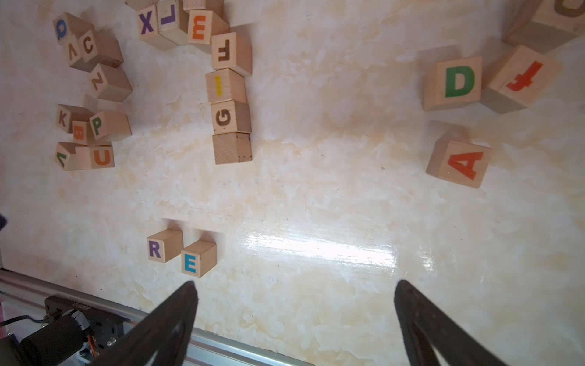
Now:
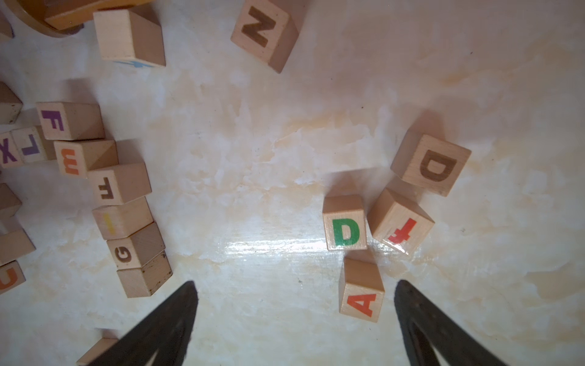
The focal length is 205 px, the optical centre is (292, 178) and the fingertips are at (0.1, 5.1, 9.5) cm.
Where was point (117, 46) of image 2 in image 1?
out of view
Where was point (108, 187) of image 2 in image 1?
[227, 49]
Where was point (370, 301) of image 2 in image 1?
[475, 161]
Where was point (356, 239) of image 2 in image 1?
[469, 88]
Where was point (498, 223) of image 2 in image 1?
out of view
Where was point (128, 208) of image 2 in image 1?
[234, 77]
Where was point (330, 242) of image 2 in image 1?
[439, 94]
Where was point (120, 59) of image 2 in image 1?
out of view
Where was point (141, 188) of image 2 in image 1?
[247, 65]
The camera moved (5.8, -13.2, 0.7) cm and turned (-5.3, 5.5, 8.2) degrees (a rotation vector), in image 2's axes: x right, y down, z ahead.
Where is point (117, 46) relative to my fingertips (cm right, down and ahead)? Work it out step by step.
Match in image 1: out of view, so can't triangulate
Depth by eye: about 14.8 cm
Right of the camera: about -12.7 cm
Down from the camera: about -8.8 cm
Offset = (right, down, depth) - fingertips = (-12.7, -8.8, 14.8) - (0.1, 5.1, 9.5) = (-12.8, -13.9, 5.3) cm
If I closed now, would that point be between the fingertips? no
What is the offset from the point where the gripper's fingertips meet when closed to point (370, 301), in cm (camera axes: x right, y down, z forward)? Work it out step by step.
Match in image 1: (475, 161)
Lens distortion: small
With the camera's turn undone = (475, 161) rotated by (5.3, -5.5, -8.2) degrees = (440, 121)
Disparity in y = 121 - 301 = -180 px
Pixels from centre = 121 - 178 = -57 px
Depth = (focal length * move down - pixels from centre * move ahead) / disparity = (205 * (-13.2) - (-57) * 0.7) / (-180) = (-2706 - (-39.9)) / (-180) = -2666.1 / (-180) = 14.8 cm
Right of the camera: about 5.6 cm
Down from the camera: about 8.3 cm
Offset = (right, down, depth) - fingertips = (5.6, 8.3, 14.8) - (0.1, 5.1, 9.5) = (5.5, 3.2, 5.3) cm
If I closed now, would that point be between the fingertips? no
